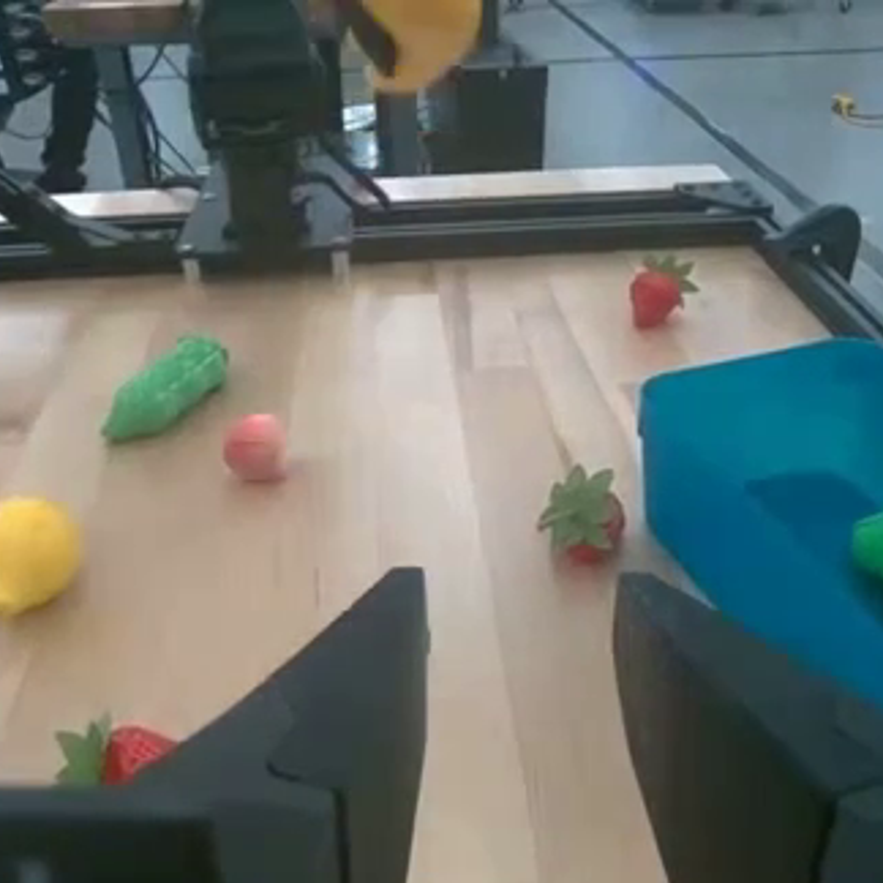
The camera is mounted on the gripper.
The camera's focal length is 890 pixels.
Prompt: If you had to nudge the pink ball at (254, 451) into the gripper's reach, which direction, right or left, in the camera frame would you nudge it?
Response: right

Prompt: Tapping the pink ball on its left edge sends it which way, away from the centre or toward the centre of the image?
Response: toward the centre

